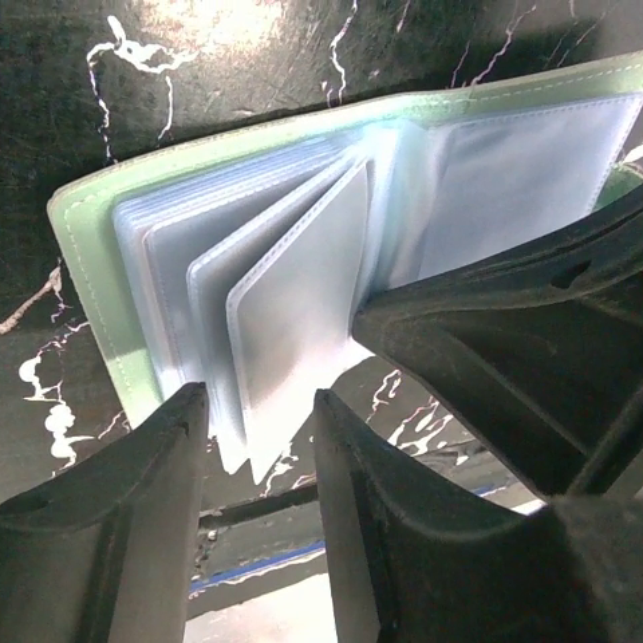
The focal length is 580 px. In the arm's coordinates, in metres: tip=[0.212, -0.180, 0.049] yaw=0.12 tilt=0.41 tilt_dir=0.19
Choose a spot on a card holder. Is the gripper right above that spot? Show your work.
Card holder: pixel (291, 298)
Spot straight below the gripper: (240, 363)
Error right in the picture ≈ 0.018 m
Error up in the picture ≈ 0.012 m
Picture right, in the arm's axes = (cos(yaw), sin(yaw)) = (cos(0.12), sin(0.12)) = (0.993, 0.120)
Picture up, in the arm's axes = (-sin(yaw), cos(yaw)) = (-0.120, 0.993)
Move = error right · picture right + error up · picture up = 0.018 · (0.993, 0.120) + 0.012 · (-0.120, 0.993) = (0.016, 0.014) m
Goal = tip + move = (0.212, -0.180) + (0.016, 0.014) = (0.228, -0.166) m
Length of the move = √(0.016² + 0.014²) = 0.021 m
Lined up (within 0.02 m)? 0.021 ≥ 0.02, so no
